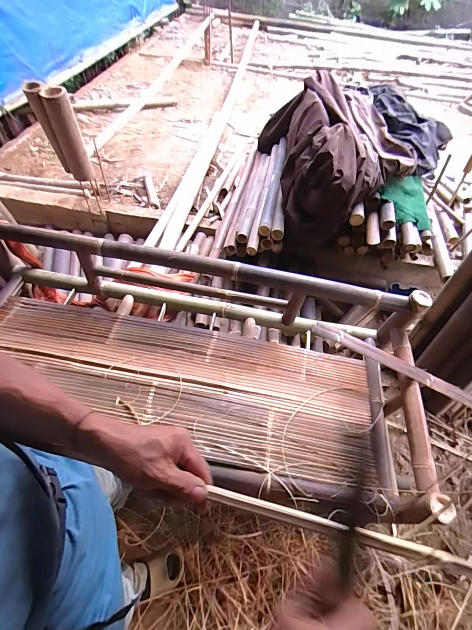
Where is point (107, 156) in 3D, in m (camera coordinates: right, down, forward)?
(-0.912, -1.125, 2.174)

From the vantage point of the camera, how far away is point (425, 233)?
5.034ft

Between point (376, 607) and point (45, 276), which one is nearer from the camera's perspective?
point (376, 607)

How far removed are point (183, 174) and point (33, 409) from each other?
2.04 meters

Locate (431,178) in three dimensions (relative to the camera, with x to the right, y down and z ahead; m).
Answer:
(1.345, -0.939, 2.115)

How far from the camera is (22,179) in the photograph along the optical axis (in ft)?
5.97

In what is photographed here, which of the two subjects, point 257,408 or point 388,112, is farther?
point 388,112

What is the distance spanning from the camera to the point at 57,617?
32.8 centimetres

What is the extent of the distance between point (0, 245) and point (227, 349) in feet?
3.16

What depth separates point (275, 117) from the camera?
1.91m

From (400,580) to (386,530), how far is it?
0.15m

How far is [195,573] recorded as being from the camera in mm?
1020

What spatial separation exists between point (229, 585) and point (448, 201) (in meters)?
2.38

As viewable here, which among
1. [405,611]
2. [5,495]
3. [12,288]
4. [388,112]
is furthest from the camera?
[388,112]

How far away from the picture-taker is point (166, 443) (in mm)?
327

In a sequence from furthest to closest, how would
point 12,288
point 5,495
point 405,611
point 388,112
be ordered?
point 388,112 → point 12,288 → point 405,611 → point 5,495

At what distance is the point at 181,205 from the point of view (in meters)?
1.85

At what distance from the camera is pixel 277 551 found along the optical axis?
1058 millimetres

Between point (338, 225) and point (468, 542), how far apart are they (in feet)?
4.54

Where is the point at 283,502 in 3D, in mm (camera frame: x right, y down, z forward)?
(143, 570, 925)

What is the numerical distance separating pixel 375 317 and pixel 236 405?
3.563 ft

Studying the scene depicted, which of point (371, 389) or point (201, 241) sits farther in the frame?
point (201, 241)

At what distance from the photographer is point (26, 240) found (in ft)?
3.71
